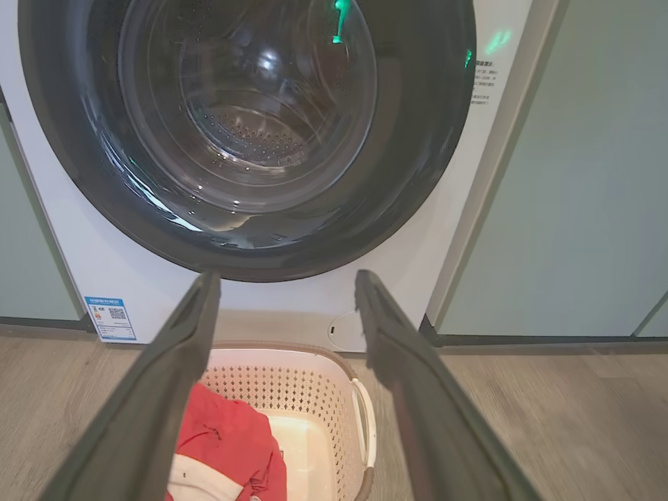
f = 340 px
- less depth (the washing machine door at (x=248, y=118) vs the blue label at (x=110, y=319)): The washing machine door
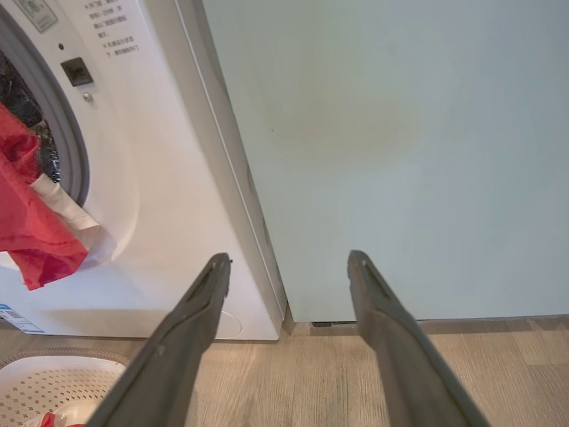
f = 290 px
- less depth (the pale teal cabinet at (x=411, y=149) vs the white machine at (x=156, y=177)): The pale teal cabinet
